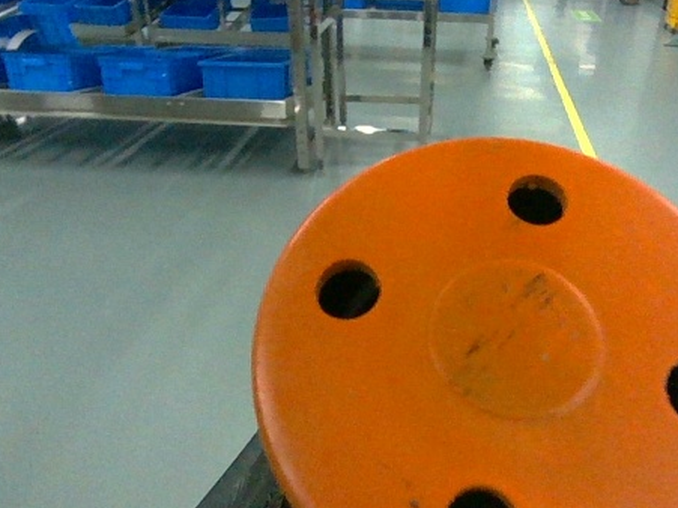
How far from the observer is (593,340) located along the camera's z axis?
0.08 metres

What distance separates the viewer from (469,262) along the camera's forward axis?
8.4 centimetres

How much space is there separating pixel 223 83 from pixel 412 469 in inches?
100.64

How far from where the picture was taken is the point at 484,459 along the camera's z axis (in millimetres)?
73

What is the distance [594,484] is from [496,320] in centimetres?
2.3

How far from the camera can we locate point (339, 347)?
0.08 meters

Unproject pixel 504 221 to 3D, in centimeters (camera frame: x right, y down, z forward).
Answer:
(2.4, -0.5, 8.5)

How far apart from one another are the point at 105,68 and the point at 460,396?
2.81 m

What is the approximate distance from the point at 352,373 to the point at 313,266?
0.62 inches

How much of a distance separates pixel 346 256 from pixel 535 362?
2.9cm

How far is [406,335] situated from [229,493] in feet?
0.10

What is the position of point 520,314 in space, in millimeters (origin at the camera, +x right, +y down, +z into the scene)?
(24, 8, 80)

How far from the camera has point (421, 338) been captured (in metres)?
0.08

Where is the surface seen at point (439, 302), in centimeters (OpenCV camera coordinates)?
(1.4, 0.7, 8.2)

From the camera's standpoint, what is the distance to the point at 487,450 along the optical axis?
0.241 ft

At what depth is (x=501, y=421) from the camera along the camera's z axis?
75 mm

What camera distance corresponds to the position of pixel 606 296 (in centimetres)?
7.9

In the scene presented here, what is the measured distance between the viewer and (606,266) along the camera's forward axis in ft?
0.26
